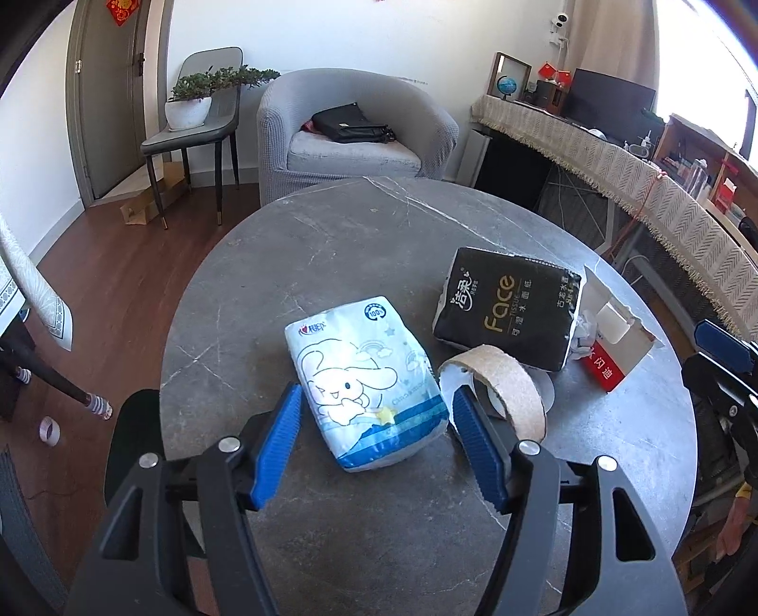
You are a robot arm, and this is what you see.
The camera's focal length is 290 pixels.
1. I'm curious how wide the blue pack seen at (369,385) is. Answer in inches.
~2.2 inches
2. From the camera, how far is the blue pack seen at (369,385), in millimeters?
~120 millimeters
